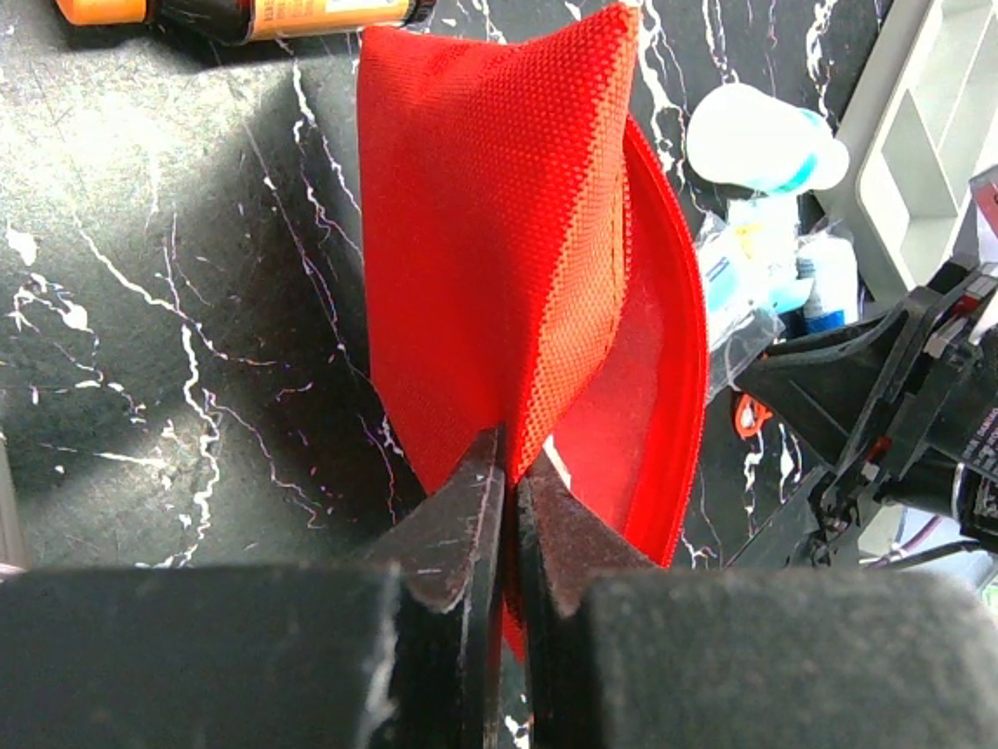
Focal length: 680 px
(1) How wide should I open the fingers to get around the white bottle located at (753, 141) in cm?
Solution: 4.4
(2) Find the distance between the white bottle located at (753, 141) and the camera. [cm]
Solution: 31.5
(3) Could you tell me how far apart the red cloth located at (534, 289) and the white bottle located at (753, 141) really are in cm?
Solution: 24.7
